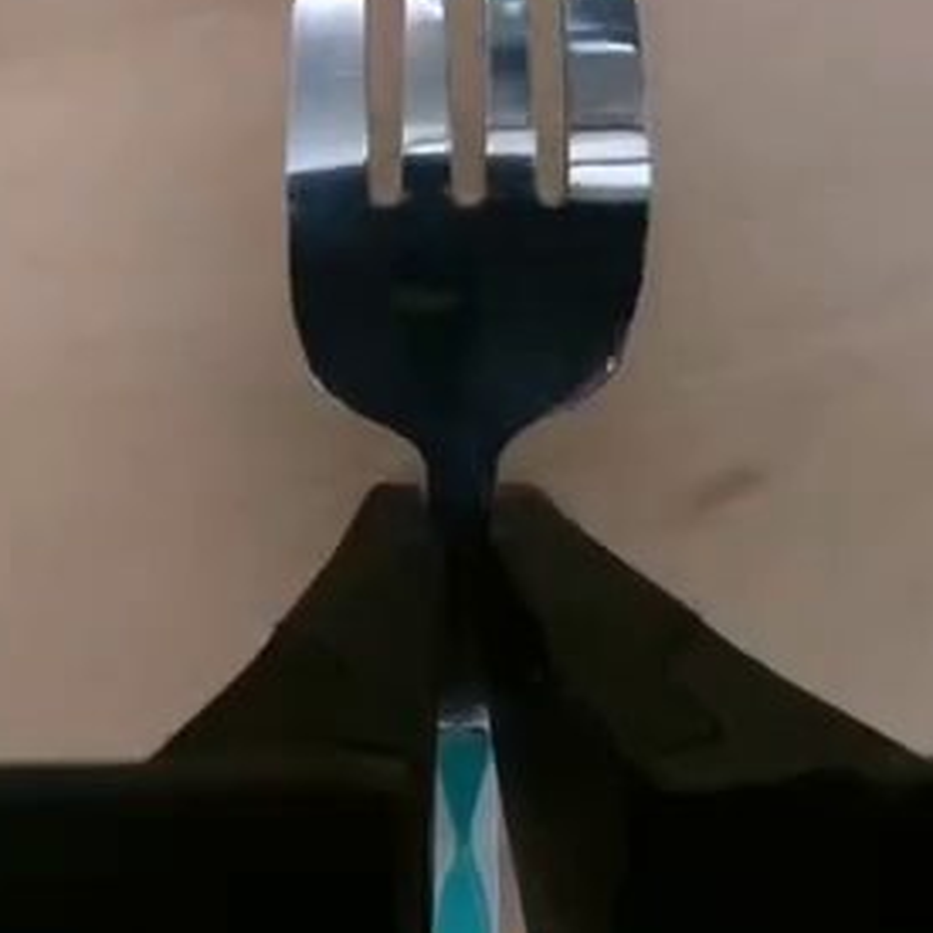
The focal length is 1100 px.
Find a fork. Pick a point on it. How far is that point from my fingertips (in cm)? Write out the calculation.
Where the fingertips would meet: pixel (446, 546), depth ≈ 11.0 cm
Fork: pixel (459, 296), depth ≈ 10.0 cm
Forward = object depth − fingertip depth = 10.0 − 11.0 = -1.0 cm
Right of the fingertips ≈ 0.0 cm
Down from the fingertips ≈ -2.4 cm
Total distance = √(forward² + right² + down²) = √((-1.0)² + 0.0² + (-2.4)²) = 2.6 cm
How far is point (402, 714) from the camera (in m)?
0.062
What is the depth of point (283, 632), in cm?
7.4
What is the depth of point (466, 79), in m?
0.101
